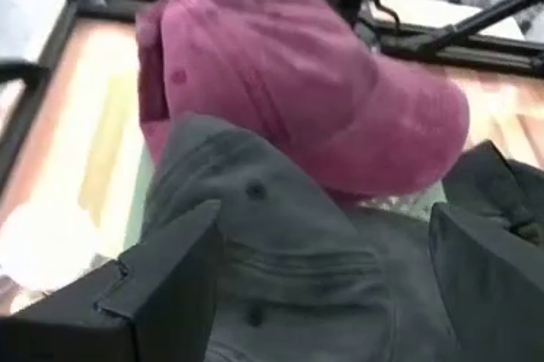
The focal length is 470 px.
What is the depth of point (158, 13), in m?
0.30
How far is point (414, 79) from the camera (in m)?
0.34
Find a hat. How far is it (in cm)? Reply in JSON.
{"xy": [255, 60], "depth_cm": 26.6}
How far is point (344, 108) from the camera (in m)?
0.30
